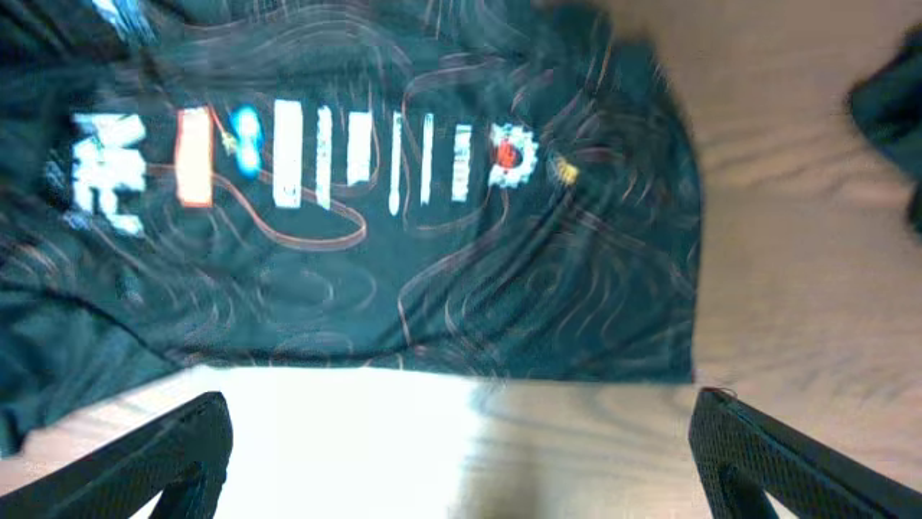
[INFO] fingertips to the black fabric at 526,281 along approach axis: 28.4 centimetres
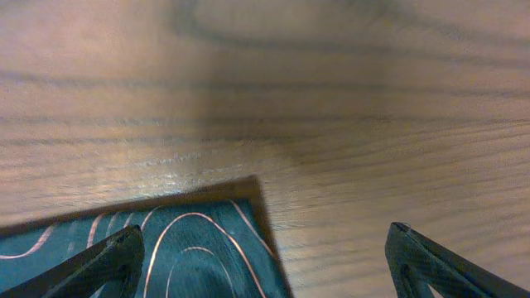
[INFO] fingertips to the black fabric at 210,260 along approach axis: 3.1 centimetres
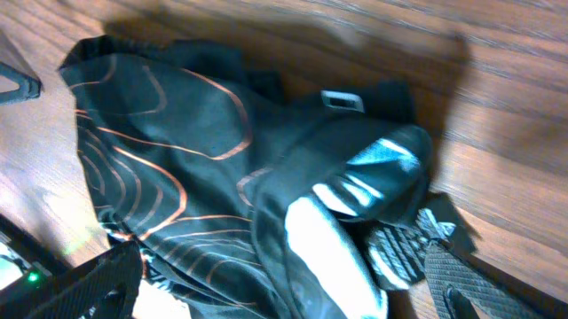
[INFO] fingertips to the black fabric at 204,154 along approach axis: 4.4 centimetres
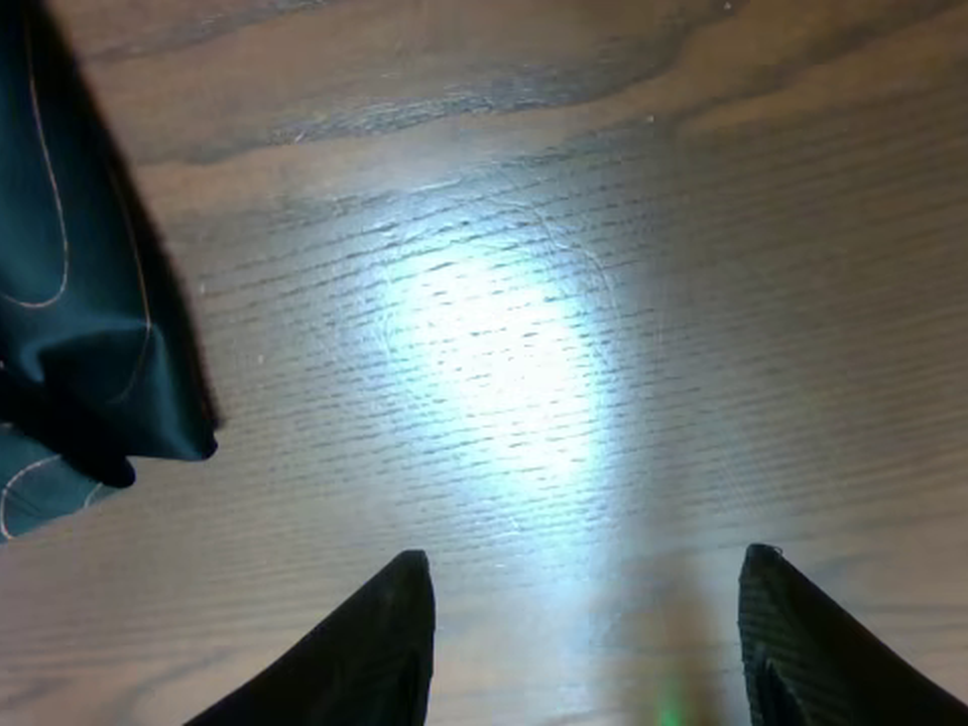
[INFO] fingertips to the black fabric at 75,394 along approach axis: 9.8 centimetres
